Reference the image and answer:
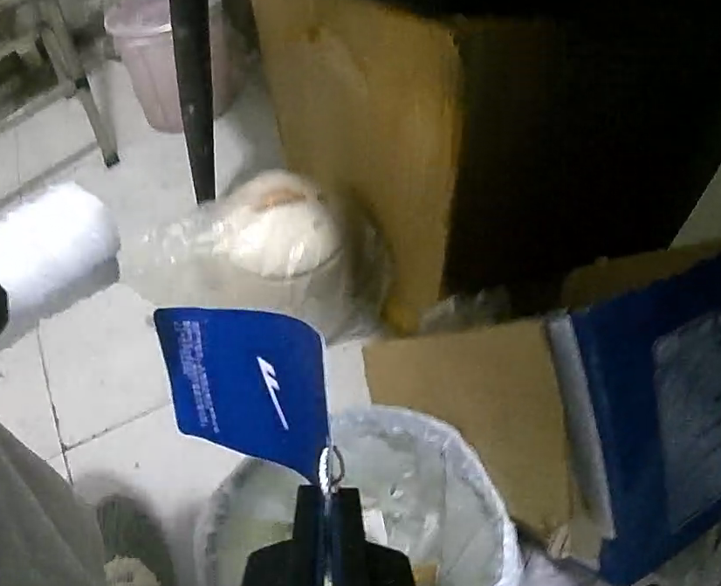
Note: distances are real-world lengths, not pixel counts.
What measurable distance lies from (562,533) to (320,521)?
0.749ft

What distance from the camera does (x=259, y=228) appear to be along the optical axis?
592 millimetres

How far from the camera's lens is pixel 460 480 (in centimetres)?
39.2

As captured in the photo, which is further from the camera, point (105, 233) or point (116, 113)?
point (116, 113)

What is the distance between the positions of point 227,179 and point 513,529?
79.0 centimetres

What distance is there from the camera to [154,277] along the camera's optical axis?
0.595 metres

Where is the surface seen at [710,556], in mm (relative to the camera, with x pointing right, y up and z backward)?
(295, -204, -333)

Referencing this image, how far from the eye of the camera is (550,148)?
47.6 centimetres

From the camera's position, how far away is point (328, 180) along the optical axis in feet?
2.443

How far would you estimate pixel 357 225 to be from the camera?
0.660 meters

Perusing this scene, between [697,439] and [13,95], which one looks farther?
[13,95]

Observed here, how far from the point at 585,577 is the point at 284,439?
1.113ft

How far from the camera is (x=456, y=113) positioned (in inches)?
15.60

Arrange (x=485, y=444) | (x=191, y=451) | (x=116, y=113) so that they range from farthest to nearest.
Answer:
(x=116, y=113), (x=191, y=451), (x=485, y=444)

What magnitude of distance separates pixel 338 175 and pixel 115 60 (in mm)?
928

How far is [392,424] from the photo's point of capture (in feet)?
1.324

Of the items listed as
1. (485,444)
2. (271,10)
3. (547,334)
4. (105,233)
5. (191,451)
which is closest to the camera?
(105,233)

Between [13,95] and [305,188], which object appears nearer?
[305,188]

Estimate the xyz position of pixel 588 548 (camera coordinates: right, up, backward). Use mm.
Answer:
(148, -157, -290)

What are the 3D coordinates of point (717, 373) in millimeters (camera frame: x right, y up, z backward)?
(227, -43, -282)

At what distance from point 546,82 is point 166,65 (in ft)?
2.447

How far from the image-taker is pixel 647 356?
26.9cm

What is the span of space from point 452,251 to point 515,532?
0.953 ft
